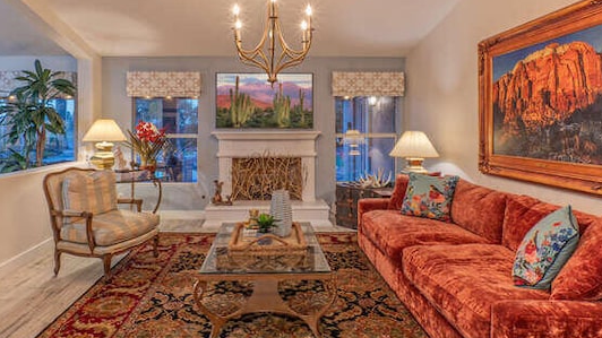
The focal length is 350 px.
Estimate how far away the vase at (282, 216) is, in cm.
294.5
